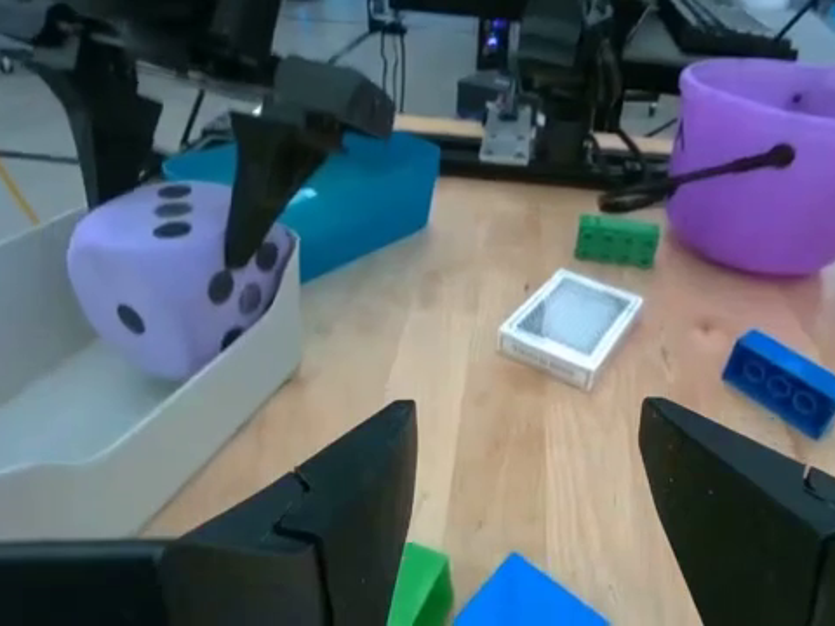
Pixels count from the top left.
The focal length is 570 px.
Input: In a top-to-bottom list of what's in the photo, would the blue block at (787, 383) be placed after the green block at (616, 240)?
Output: yes
Input: Holding the gripper still, which way must the purple die at (167, 305) be shifted, right or left as the camera sees it, to end up at the gripper?
Output: right
Input: Of the blue block at (787, 383) and the green block at (616, 240), how many sit further left in the photo than the green block at (616, 240): none or one?
Output: none
Input: Reading the objects left to right like words in a sentence, does the green block at (616, 240) come after or before the purple die at (167, 305)?
Output: after
Input: In a depth image where larger numbers mean farther from the camera, which would have the larger value, the green block at (616, 240) or the purple die at (167, 305)?
Output: the green block
Input: A helper must lay a rope straight from the camera to one object. Which requires the longest rope, the green block at (616, 240) or the purple die at (167, 305)?
Output: the green block
